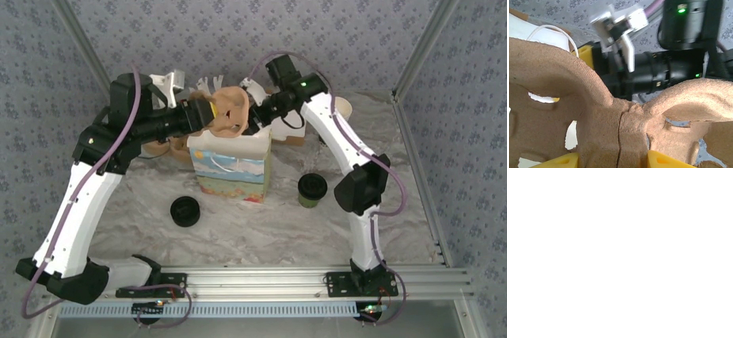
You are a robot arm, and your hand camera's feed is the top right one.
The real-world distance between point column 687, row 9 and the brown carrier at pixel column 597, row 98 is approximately 18 cm.
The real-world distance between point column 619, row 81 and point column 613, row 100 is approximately 14 cm.
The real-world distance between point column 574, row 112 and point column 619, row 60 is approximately 15 cm.
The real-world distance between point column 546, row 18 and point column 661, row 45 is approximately 57 cm.
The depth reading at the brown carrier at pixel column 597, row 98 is 8 cm.
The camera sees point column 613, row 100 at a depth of 8 cm.
